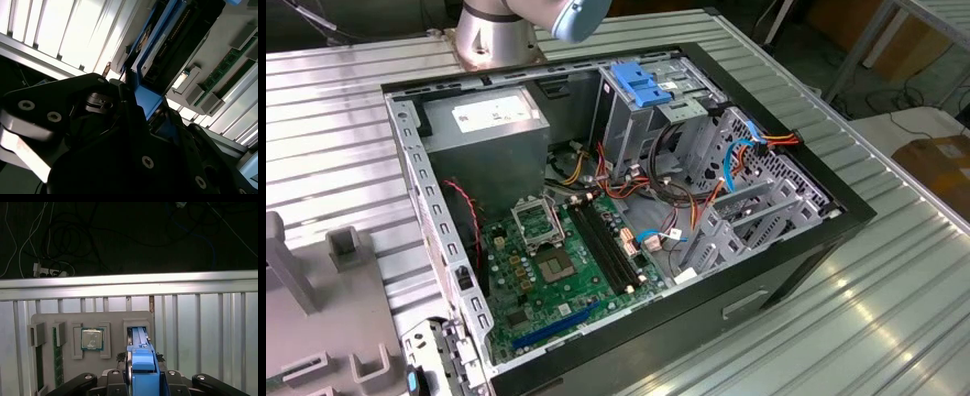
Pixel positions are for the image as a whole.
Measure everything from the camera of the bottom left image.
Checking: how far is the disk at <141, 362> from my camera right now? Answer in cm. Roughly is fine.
That's 12 cm.
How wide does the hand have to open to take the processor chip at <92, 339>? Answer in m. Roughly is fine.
About 0.04 m across.
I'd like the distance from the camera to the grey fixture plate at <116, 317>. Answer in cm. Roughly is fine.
It's roughly 27 cm from the lens.
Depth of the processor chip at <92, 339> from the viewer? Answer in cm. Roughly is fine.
I'd estimate 26 cm.
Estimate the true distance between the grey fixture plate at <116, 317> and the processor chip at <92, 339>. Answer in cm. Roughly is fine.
Close to 5 cm.
